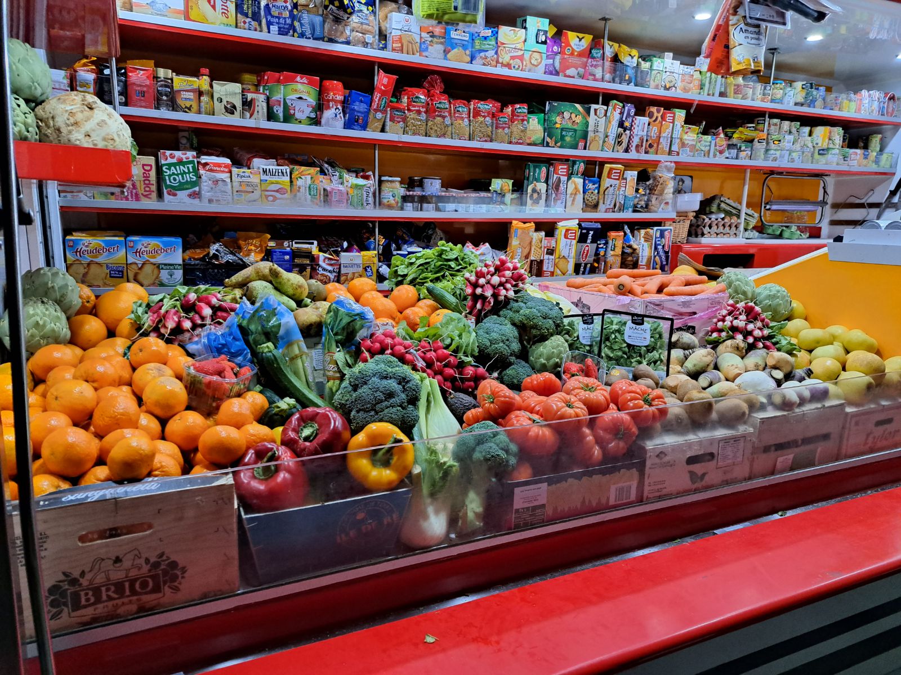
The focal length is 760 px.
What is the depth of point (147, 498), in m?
0.926
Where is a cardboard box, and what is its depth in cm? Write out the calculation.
Location: (135, 548)
Opposite edges: (20, 575), (234, 525)
Apparent size = √((234 − 20)² + (575 − 525)²) = 220 px
Physical size ≈ 27.2 cm
Depth = focal length × physical size ÷ apparent size = 760 × 27.2 ÷ 220 = 94.0 cm
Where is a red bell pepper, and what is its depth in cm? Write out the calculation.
Location: (270, 479)
Opposite edges: (238, 469), (307, 491)
Apparent size = √((307 − 238)² + (491 − 469)²) = 72 px
Physical size ≈ 9.8 cm
Depth = focal length × physical size ÷ apparent size = 760 × 9.8 ÷ 72 = 103.4 cm
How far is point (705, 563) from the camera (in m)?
1.215
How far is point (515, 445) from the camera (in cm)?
115.4
